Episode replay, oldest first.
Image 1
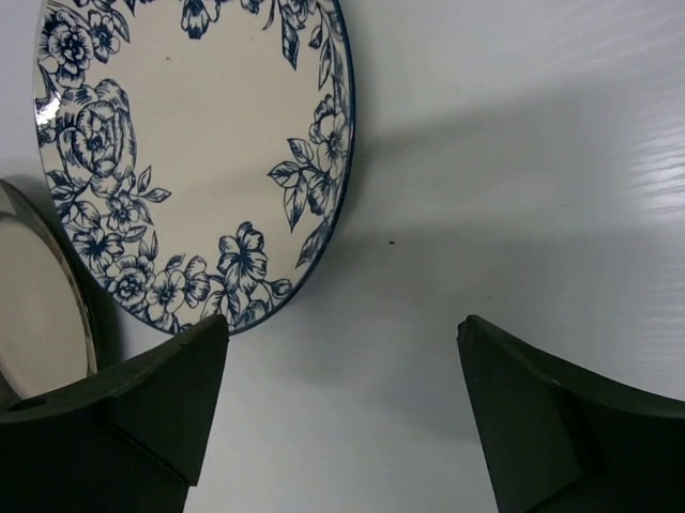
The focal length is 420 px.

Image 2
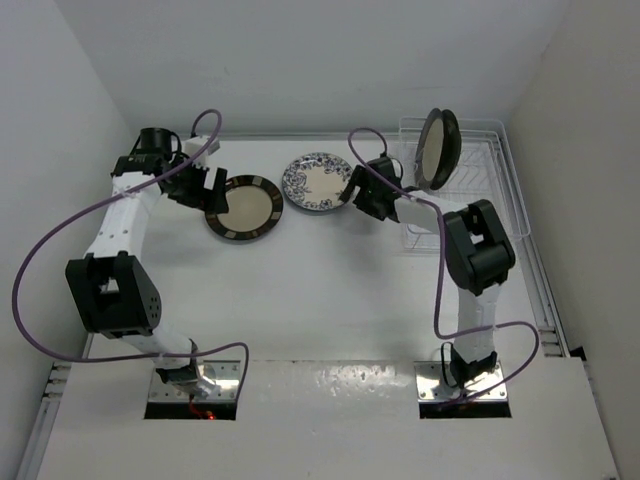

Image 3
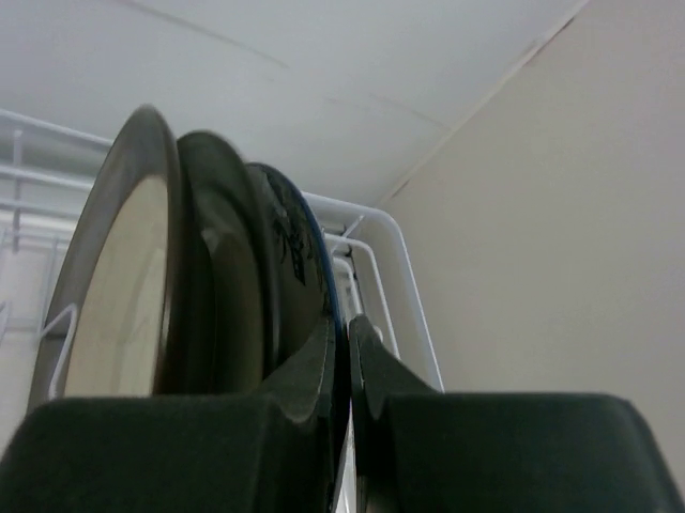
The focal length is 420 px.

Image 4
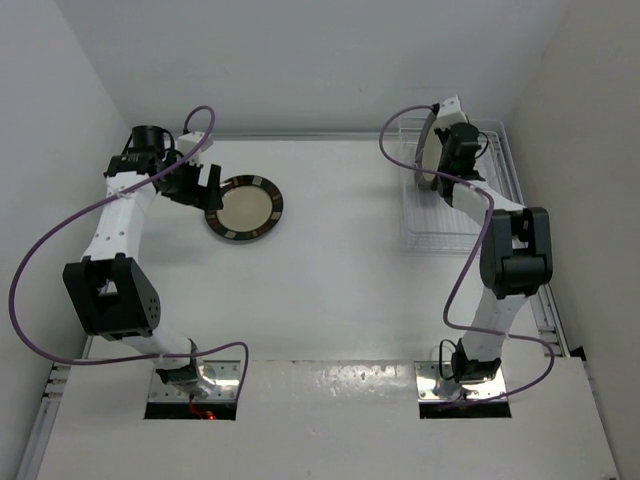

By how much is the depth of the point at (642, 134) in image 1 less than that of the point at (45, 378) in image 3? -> 4.6 inches.
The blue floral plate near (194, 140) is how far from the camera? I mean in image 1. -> About 8.7 inches.
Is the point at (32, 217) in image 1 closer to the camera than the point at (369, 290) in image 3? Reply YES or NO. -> YES.
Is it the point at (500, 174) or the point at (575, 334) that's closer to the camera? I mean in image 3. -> The point at (575, 334).
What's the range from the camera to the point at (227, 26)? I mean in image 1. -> About 7.8 inches.
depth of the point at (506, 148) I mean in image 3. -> About 15.4 inches.
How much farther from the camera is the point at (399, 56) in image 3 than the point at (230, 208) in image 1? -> 5.2 inches.
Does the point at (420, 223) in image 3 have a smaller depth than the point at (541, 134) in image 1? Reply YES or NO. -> NO.
